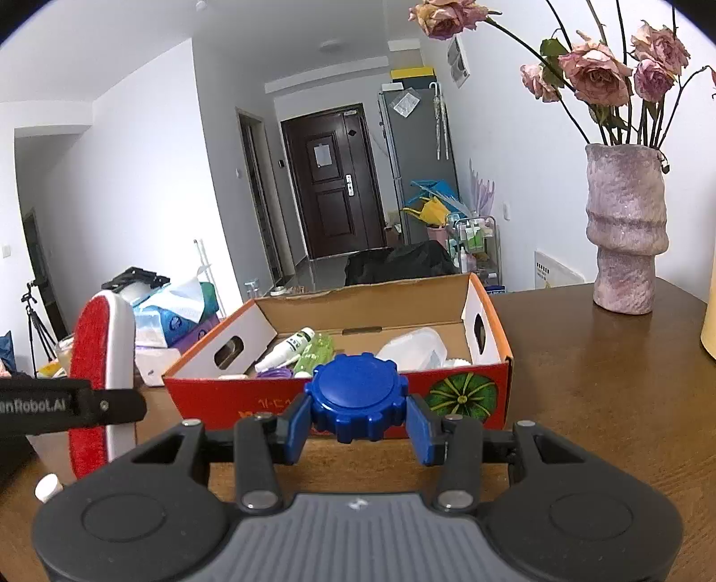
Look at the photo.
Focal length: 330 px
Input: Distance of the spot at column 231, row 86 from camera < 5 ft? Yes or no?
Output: No.
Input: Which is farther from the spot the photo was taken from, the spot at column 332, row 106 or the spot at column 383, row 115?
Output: spot at column 332, row 106
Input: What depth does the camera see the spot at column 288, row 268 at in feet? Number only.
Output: 13.0
